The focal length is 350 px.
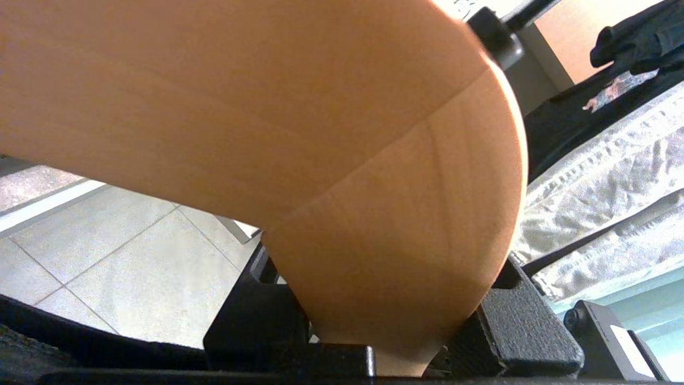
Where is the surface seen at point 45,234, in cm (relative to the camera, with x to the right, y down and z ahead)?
(-108.8, 14.4, 125.7)

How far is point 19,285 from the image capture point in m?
1.134

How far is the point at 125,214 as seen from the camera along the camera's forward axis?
5.079 ft

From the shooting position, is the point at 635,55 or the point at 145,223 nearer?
the point at 635,55

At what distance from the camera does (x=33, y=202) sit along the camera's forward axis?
1055mm

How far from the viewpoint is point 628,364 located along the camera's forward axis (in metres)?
0.222

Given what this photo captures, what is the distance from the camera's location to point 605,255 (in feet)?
2.708

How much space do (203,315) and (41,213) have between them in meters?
0.736

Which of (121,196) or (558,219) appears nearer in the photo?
(558,219)

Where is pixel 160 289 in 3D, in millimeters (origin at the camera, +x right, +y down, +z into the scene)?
(-780, 395, 1462)

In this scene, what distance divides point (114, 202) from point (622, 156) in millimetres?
1801

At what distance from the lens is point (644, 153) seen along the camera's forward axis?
739 millimetres

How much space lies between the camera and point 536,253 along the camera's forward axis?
862 mm

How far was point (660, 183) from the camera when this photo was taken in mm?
742

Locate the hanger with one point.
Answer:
(321, 133)

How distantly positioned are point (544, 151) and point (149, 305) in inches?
59.64

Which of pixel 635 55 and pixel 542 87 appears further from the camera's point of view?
pixel 542 87

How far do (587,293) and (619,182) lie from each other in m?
0.278
